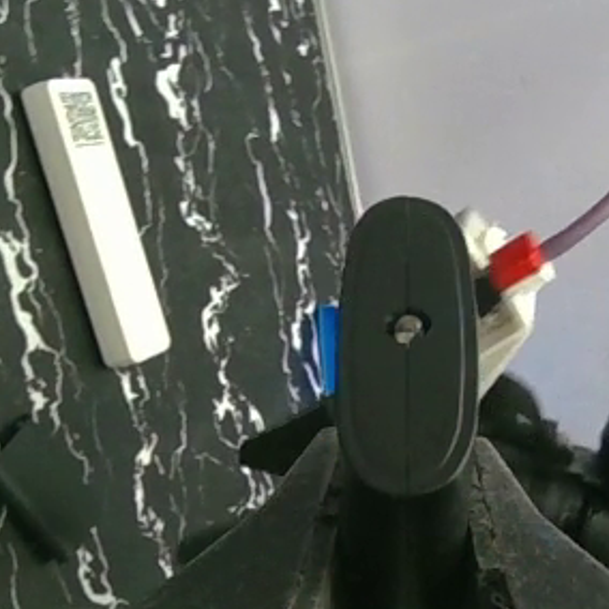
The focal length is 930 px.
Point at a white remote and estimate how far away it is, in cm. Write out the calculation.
Position in the image: (61, 104)
Edge pixels: (54, 80), (142, 361)
Size in the image = √((142 − 54)² + (361 − 80)²) = 294 px
Real size ≈ 14.8 cm
Distance = focal length × real size ÷ size in the image = 930 × 14.8 ÷ 294 = 46.8 cm
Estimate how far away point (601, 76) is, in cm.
78.7
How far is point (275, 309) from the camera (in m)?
0.66
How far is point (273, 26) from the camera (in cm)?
72.6
